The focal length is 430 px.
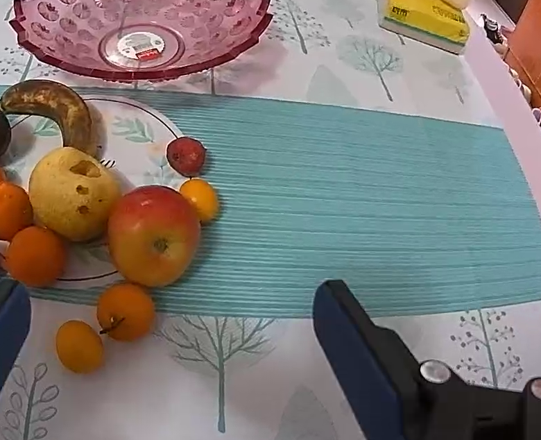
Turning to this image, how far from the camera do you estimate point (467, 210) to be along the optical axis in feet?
1.32

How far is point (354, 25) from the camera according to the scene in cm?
54.0

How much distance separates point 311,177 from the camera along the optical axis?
15.08 inches

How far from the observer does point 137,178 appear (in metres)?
0.34

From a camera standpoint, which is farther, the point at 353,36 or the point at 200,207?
the point at 353,36

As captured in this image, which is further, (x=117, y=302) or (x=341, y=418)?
(x=341, y=418)

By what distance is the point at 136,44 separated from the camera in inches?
16.91

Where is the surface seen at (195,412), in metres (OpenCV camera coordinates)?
(-0.044, 0.130, 0.261)

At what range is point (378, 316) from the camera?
0.33 m

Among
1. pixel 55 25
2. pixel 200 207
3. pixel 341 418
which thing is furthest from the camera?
pixel 55 25

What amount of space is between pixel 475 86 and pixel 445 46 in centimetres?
7.7

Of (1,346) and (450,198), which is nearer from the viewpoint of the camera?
(1,346)

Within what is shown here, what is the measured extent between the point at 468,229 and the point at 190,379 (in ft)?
0.96

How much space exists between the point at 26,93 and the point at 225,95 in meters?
0.20

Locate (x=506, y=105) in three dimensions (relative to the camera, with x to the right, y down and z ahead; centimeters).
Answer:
(34.5, -14.4, 52.1)

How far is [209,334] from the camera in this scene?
0.29 metres

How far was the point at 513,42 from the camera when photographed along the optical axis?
2.00 meters

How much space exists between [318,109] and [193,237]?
0.22m

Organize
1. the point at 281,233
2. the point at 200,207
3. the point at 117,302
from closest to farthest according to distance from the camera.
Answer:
the point at 117,302 → the point at 200,207 → the point at 281,233

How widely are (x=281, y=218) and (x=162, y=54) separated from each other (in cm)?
23.3

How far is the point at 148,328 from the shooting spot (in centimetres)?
26.3

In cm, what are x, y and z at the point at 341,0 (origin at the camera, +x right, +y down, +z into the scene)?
(12.2, -32.3, 57.6)

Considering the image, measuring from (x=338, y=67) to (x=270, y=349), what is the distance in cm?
33.6
